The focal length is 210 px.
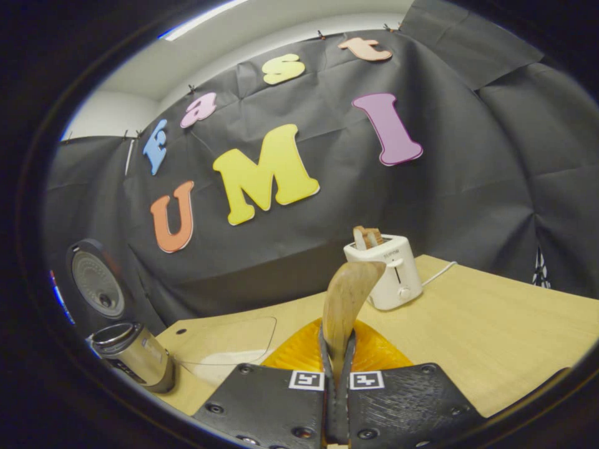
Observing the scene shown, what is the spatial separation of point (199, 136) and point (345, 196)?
0.67 meters

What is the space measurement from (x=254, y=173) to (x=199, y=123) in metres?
0.44

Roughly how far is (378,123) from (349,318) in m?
0.67

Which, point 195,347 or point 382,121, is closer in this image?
point 195,347

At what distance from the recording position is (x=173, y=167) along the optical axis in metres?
0.76

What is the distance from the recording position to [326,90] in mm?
601

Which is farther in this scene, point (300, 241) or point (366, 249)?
point (300, 241)

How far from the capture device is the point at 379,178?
58.2 cm

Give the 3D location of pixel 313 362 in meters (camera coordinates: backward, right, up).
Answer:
(-0.078, 0.004, -0.076)

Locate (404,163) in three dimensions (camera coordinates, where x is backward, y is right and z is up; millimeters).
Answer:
(-557, 318, 229)

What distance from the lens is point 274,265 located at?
0.67 metres

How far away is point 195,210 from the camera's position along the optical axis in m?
0.73

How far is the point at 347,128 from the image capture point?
59.1cm

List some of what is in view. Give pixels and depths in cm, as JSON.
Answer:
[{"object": "white toaster", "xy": [388, 278], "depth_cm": 37.6}, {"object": "wooden spoon", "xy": [344, 299], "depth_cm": 9.8}]

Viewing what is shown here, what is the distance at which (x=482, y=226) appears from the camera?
19.29 inches

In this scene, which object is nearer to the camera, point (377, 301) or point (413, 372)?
point (413, 372)

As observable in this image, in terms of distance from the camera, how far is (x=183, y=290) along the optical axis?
74.7 centimetres

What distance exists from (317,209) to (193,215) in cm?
48.1
